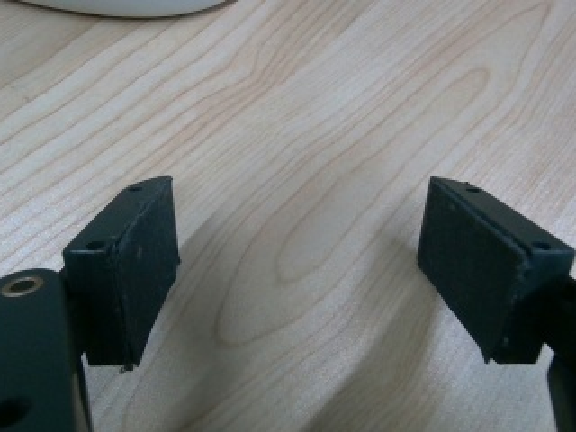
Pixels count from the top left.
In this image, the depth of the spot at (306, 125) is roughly 0.125 metres.
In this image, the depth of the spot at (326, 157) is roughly 0.120 metres.
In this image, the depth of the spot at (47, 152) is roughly 0.117 metres.
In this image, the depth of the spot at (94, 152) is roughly 0.118 metres.
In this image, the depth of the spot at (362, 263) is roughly 0.106 metres.
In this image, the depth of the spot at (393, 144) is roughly 0.123 metres.
